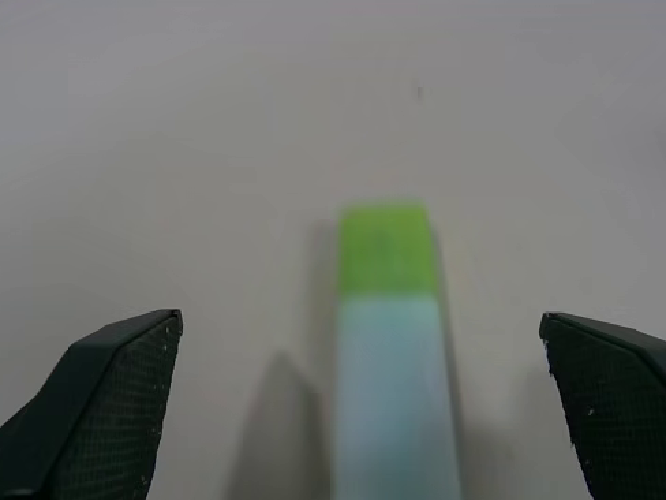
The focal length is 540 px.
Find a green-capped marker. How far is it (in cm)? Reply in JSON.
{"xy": [391, 421], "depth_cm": 12.2}
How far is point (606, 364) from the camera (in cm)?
8.3
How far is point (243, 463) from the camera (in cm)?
12.1
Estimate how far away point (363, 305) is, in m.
0.144
